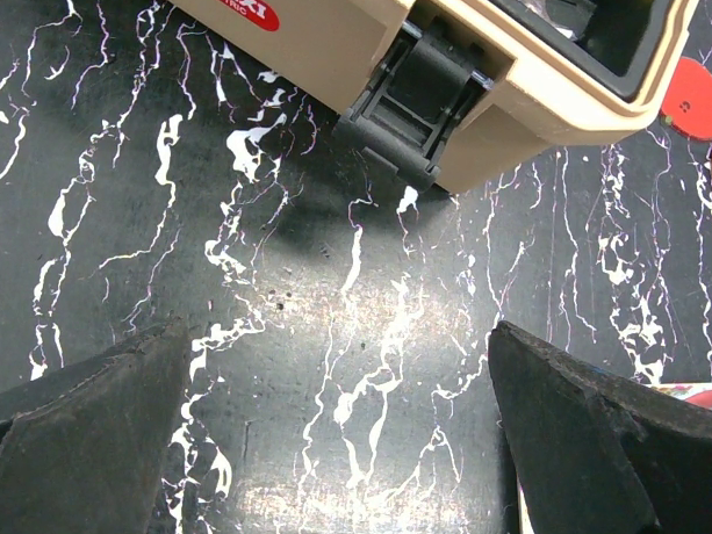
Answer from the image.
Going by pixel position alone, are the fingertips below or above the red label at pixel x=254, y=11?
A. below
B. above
A
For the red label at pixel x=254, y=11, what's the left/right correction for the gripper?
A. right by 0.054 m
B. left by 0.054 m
B
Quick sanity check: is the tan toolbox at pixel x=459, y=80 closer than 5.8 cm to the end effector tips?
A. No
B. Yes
A
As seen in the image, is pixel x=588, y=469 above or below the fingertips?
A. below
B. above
A
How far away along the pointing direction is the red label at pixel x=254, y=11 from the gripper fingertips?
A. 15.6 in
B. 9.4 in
B
